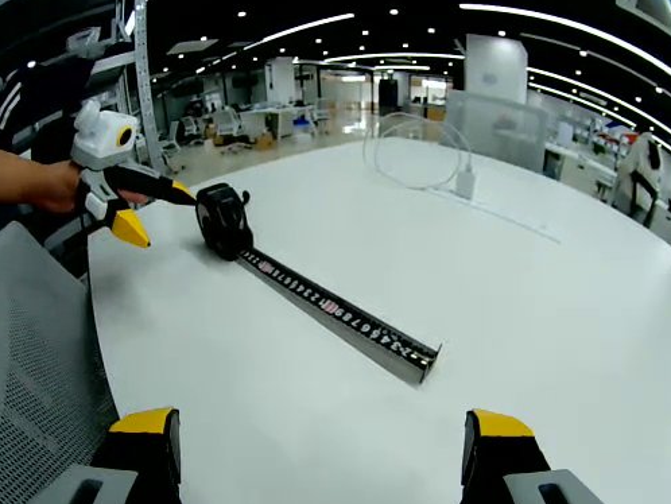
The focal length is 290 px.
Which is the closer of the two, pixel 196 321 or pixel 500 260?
pixel 196 321

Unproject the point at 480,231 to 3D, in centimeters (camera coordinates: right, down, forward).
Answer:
(21.6, -3.4, 38.7)

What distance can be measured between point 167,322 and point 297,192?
344mm

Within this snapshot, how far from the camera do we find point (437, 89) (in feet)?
16.66

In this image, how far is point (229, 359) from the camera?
20.6cm

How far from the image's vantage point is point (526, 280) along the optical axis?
0.28m

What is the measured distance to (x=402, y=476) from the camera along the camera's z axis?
0.13 meters

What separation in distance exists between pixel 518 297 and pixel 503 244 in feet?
0.38

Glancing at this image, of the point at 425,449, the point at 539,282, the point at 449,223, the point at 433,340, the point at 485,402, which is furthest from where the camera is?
the point at 449,223

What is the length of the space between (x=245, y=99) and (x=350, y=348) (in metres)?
6.13

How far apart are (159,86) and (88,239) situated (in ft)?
19.07

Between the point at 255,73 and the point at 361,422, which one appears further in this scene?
the point at 255,73

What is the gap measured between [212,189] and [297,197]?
7.57 inches

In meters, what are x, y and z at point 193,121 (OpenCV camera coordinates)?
(-2.615, -2.488, 4.480)

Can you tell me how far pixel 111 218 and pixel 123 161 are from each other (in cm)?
11.7

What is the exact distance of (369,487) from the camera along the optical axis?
12.3 cm

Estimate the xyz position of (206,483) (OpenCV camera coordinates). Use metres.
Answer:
(-0.077, 0.140, 0.118)

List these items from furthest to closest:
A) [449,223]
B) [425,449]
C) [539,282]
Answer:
[449,223]
[539,282]
[425,449]

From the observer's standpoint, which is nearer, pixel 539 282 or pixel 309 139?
pixel 539 282

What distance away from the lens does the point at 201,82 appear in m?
4.56

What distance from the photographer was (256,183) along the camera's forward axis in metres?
0.57

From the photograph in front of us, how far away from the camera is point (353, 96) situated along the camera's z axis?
5230mm

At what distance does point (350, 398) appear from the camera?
0.586ft
